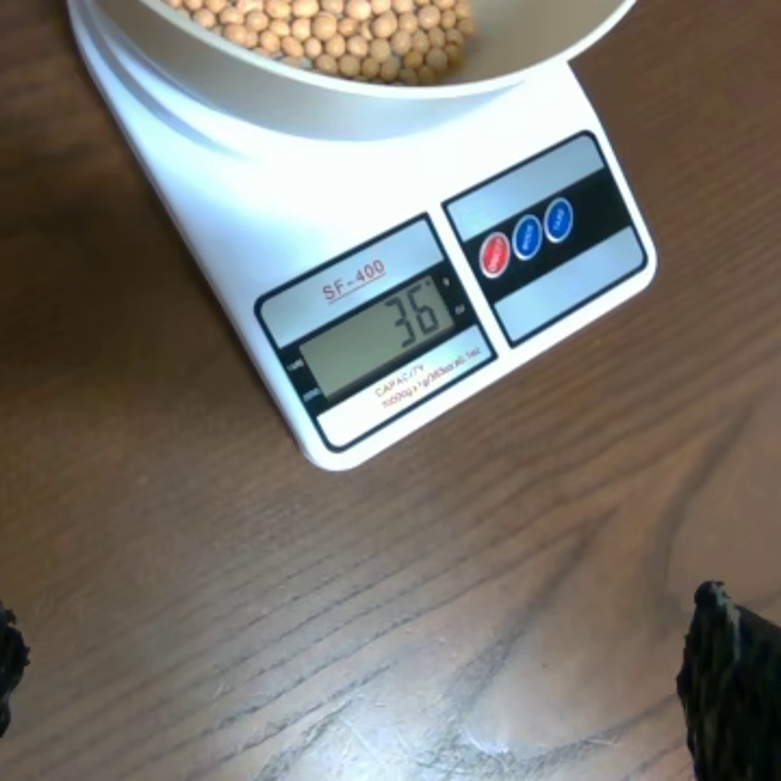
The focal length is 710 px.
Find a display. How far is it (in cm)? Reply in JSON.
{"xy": [406, 322], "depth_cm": 23.1}
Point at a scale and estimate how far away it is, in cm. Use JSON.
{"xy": [411, 257], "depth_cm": 23.2}
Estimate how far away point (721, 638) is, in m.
0.090
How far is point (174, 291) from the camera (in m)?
0.231
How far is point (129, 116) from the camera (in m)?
0.213
